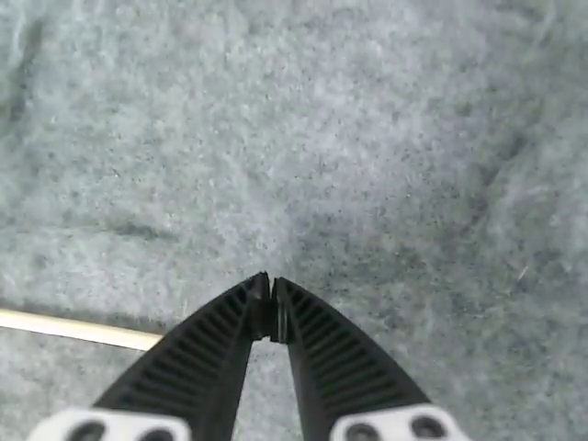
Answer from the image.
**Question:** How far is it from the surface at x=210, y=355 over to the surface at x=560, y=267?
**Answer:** Around 114mm, point to point.

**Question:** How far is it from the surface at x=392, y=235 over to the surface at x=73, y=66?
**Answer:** Around 126mm, point to point.

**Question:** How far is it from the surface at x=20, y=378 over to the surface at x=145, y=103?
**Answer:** Around 107mm, point to point.

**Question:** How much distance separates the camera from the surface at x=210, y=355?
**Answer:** Maybe 93mm.

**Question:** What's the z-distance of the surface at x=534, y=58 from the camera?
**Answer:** 137mm, roughly.

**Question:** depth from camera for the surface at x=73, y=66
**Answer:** 146mm.

